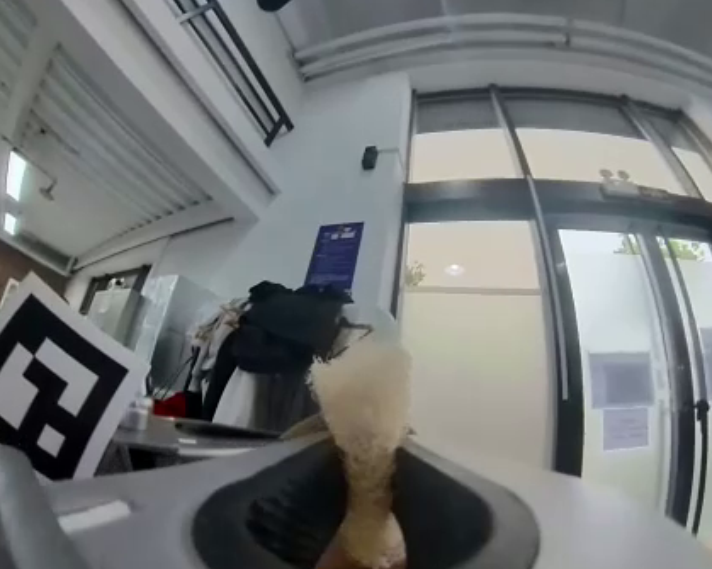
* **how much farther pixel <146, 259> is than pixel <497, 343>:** 3.7 feet
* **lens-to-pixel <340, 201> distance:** 5.5 feet
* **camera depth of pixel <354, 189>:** 5.6 feet
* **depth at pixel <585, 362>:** 3.4 feet
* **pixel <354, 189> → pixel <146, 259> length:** 7.9 feet
